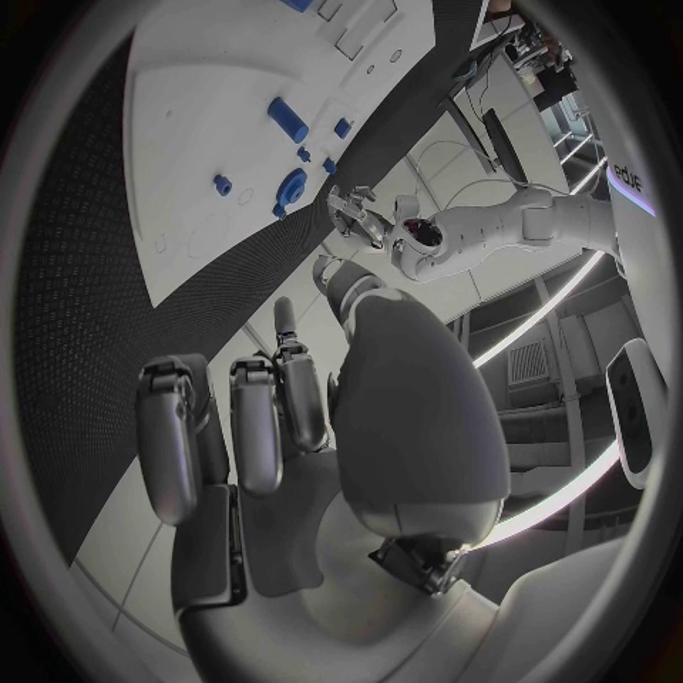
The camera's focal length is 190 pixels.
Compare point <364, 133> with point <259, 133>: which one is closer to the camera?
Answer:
point <259, 133>
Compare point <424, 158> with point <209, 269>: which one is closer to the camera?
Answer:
point <209, 269>
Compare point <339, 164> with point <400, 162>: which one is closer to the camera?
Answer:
point <339, 164>
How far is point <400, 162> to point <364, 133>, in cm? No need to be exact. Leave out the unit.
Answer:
106
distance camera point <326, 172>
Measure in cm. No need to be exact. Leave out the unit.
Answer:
35
